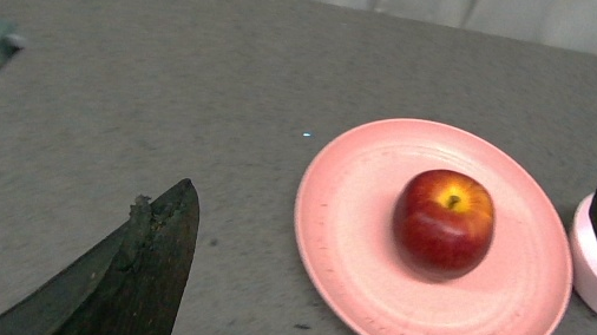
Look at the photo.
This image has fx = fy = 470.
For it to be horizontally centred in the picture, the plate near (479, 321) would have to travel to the left.
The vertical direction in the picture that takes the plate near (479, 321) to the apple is up.
